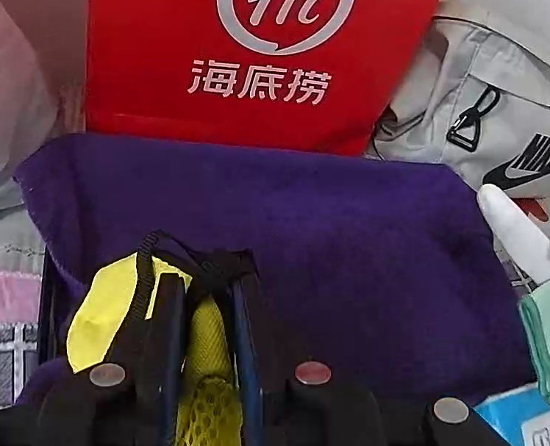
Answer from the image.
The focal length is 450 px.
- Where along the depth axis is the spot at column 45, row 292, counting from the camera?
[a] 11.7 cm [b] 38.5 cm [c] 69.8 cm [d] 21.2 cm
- d
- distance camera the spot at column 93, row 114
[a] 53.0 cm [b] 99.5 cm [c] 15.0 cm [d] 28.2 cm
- d
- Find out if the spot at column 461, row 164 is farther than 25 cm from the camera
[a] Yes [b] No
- a
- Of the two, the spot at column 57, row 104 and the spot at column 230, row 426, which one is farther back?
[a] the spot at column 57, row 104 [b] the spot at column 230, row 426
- a
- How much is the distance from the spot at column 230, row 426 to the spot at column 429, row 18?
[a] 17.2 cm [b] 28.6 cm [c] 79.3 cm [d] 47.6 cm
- b
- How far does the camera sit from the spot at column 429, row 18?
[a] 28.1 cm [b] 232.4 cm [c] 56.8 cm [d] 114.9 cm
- a
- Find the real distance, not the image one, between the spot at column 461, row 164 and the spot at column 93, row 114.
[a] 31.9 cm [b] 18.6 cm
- a
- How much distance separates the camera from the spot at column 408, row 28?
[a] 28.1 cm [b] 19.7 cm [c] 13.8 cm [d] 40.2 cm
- a
